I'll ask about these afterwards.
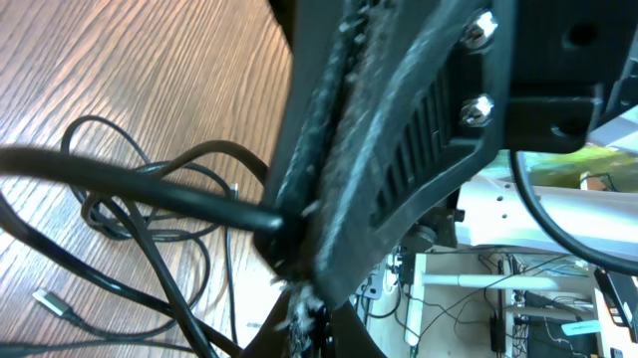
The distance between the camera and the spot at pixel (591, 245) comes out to 0.277 m.
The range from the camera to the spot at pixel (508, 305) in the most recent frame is 2.172 m.
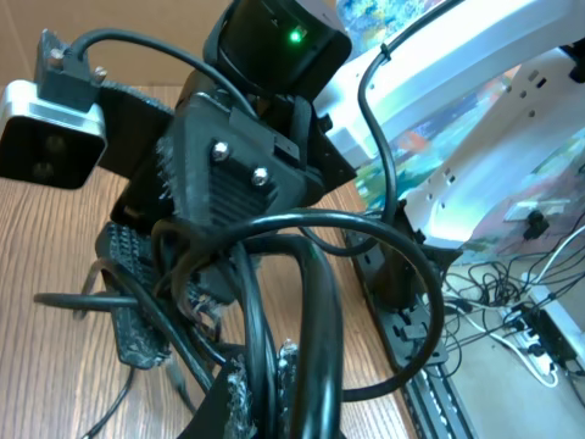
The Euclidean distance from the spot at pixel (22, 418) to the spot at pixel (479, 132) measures 0.531 m.
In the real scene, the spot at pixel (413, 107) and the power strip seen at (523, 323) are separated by 1.607 m, point to point.
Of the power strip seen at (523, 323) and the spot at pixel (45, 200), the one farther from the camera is the power strip seen at (523, 323).
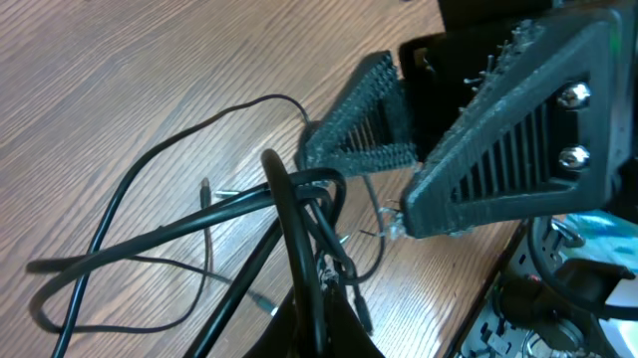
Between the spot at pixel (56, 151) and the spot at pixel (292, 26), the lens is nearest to the spot at pixel (56, 151).
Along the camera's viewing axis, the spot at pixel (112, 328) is 0.358 m out.
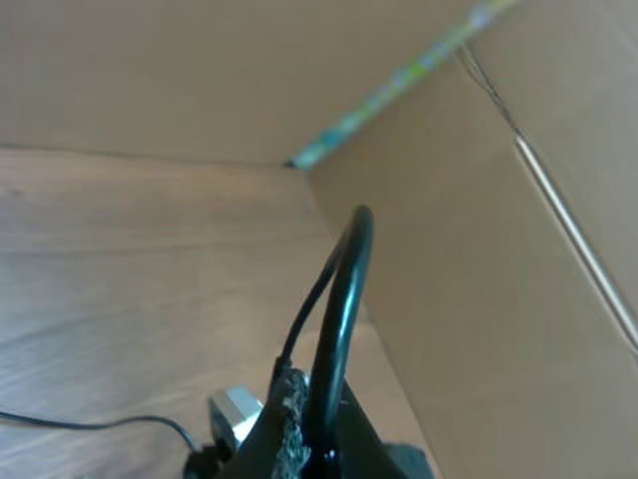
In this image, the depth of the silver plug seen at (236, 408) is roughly 0.270 m.
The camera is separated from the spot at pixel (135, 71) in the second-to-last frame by 0.424 m.
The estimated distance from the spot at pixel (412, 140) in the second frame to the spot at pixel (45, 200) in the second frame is 0.938 m.
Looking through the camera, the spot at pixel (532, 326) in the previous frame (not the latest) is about 0.372 m away.
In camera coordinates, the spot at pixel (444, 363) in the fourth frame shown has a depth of 0.859 m.
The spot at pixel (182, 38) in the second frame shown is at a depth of 0.765 m.
